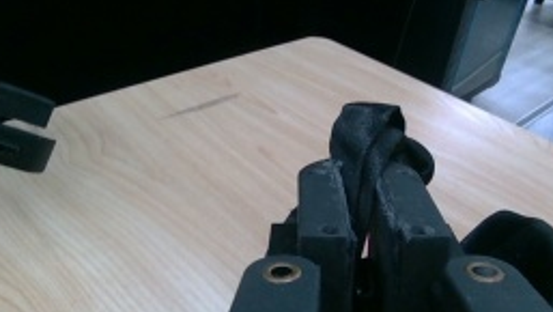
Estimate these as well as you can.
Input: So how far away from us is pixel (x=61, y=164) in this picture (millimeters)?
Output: I'd estimate 379 mm.
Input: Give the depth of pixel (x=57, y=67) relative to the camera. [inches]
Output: Approximately 43 in.
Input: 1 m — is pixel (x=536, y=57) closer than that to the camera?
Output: No.
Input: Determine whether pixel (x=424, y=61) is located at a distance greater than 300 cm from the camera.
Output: No.
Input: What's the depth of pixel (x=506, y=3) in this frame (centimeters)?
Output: Somewhere near 160 cm.
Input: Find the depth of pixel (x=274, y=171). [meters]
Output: 0.39 m.
